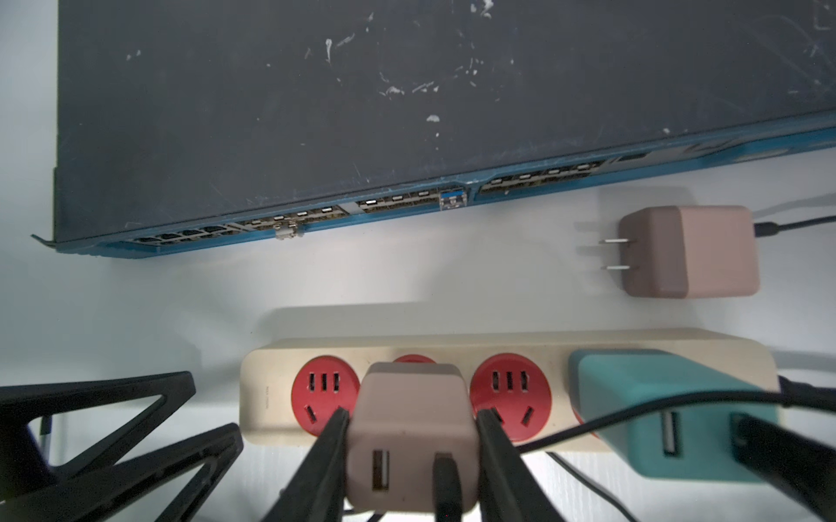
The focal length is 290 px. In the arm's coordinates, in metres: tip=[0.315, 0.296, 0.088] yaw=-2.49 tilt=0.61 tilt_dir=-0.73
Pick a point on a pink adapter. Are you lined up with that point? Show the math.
Pink adapter: pixel (407, 451)
Going straight down, the gripper lands at: (412, 424)
Gap right in the picture: about 0.000 m
Gap up in the picture: about -0.002 m
Picture right, in the arm's axes = (cos(yaw), sin(yaw)) = (cos(-2.49), sin(-2.49)) = (-0.795, -0.606)
Picture up, in the arm's axes = (-sin(yaw), cos(yaw)) = (0.606, -0.795)
Move = gap right * picture right + gap up * picture up = 0.000 * (-0.795, -0.606) + (-0.002) * (0.606, -0.795) = (-0.001, 0.002) m
Target = tip + move = (0.315, 0.296) + (-0.001, 0.002) = (0.314, 0.298) m
Distance to move = sqrt((-0.001)^2 + 0.002^2) = 0.002 m
Lined up (within 0.02 m)? 0.002 < 0.02, so yes
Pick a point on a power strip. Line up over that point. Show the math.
Power strip: pixel (452, 348)
Going straight down, the gripper lands at: (412, 424)
Gap right in the picture: about 0.013 m
Gap up in the picture: about 0.015 m
Picture right, in the arm's axes = (cos(yaw), sin(yaw)) = (cos(-2.49), sin(-2.49)) = (-0.795, -0.606)
Picture up, in the arm's axes = (-sin(yaw), cos(yaw)) = (0.606, -0.795)
Move = gap right * picture right + gap up * picture up = 0.013 * (-0.795, -0.606) + 0.015 * (0.606, -0.795) = (-0.001, -0.020) m
Target = tip + move = (0.315, 0.296) + (-0.001, -0.020) = (0.314, 0.276) m
Distance to move = sqrt((-0.001)^2 + (-0.020)^2) = 0.02002 m
Lined up already (within 0.02 m)? 0.02002 >= 0.02, so no
